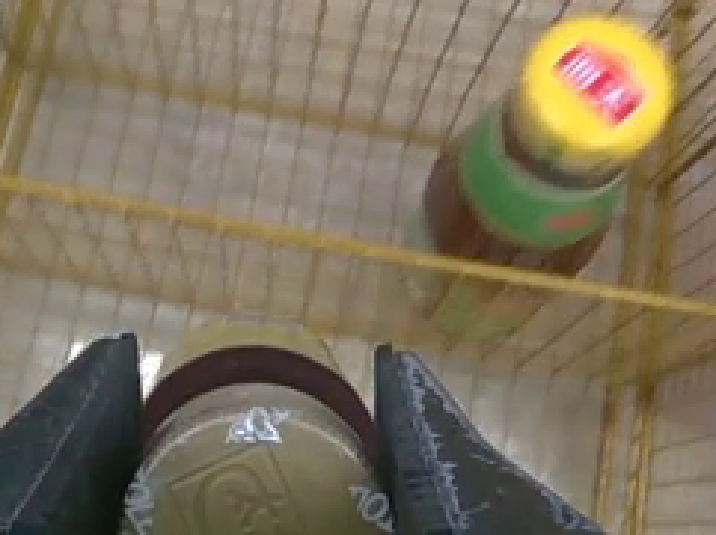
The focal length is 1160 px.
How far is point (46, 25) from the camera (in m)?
0.482
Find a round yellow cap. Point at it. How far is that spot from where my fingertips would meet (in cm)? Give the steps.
Where the fingertips would meet: at (258, 362), depth ≈ 14.8 cm
Round yellow cap: at (589, 108), depth ≈ 24.4 cm
Ahead = object depth - fingertip depth = 24.4 - 14.8 = 9.6 cm
Right of the fingertips ≈ 6.4 cm
Down from the fingertips ≈ -3.7 cm
Straight-line distance = √(ahead² + right² + down²) = √(9.6² + 6.4² + (-3.7)²) = 12.1 cm
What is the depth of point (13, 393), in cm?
44.0
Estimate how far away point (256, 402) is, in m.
0.117
